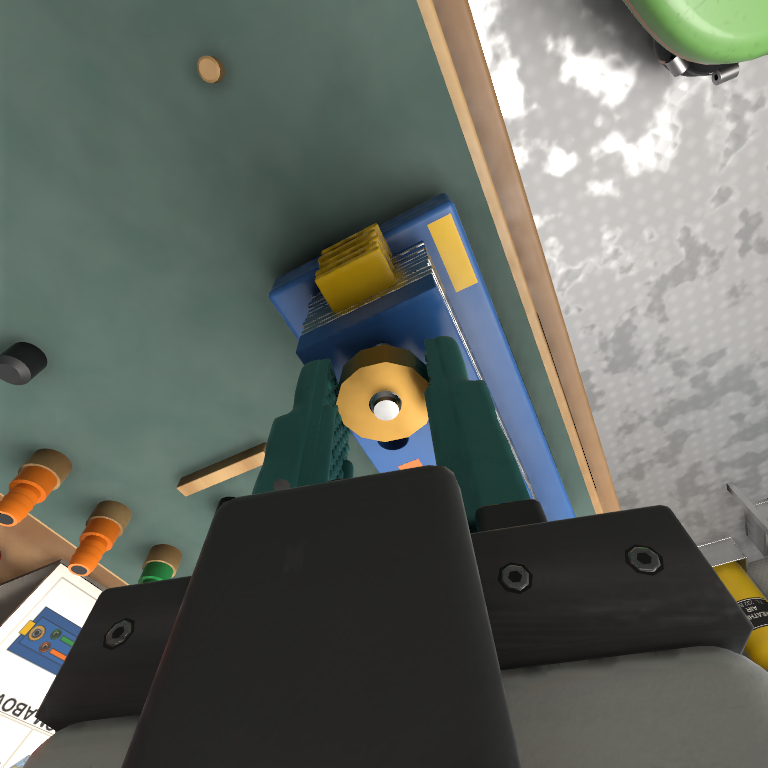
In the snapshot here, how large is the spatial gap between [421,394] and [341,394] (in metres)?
0.026

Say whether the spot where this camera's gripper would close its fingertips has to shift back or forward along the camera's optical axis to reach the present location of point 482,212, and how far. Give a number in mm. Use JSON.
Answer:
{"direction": "forward", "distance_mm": 61}

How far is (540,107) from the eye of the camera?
972 millimetres

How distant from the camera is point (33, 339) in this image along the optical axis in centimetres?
25.0

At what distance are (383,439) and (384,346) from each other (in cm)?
3.2

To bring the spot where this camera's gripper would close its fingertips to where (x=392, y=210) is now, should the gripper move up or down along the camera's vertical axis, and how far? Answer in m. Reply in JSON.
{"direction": "up", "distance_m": 0.083}

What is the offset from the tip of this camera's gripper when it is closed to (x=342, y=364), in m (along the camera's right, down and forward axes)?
(-0.016, -0.007, 0.015)

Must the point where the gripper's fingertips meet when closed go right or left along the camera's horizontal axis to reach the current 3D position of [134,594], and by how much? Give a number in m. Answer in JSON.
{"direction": "left", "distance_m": 0.042}

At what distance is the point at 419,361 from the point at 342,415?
31 millimetres

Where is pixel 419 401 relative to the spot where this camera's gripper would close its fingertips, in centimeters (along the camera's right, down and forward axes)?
(1.1, 0.6, -1.2)

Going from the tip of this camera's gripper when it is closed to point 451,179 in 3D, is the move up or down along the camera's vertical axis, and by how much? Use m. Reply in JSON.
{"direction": "up", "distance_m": 0.095}

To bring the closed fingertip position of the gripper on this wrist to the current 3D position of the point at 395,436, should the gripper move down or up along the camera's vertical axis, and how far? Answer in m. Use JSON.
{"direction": "down", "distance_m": 0.019}

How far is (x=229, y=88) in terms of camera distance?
0.189 metres

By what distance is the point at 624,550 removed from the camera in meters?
0.064

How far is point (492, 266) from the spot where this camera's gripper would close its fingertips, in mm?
112

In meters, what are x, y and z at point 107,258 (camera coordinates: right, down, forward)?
(-0.139, -0.063, 0.227)

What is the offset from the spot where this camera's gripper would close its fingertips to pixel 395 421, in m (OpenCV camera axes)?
(0.004, 0.013, -0.008)

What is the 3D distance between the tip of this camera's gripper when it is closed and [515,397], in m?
0.118

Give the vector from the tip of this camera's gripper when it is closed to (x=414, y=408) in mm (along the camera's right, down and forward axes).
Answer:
(10, 9, -11)

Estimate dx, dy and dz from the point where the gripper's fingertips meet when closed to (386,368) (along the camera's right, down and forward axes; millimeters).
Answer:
(1, -4, -19)
